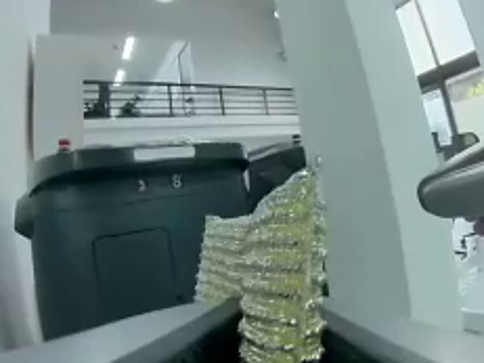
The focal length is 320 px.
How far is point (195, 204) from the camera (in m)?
0.718
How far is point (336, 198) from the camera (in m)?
0.727
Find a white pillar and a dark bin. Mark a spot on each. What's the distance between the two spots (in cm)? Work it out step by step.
White pillar: at (359, 101), depth: about 65.0 cm
Dark bin: at (112, 221), depth: about 60.7 cm
Offset in the image plane: about 57.0 cm
Depth offset = 65.0 - 60.7 = 4.3 cm
Distance = sqrt(offset in the image plane^2 + depth offset^2) = sqrt(57.0^2 + 4.3^2) = 57.2 cm
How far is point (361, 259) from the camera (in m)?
0.667
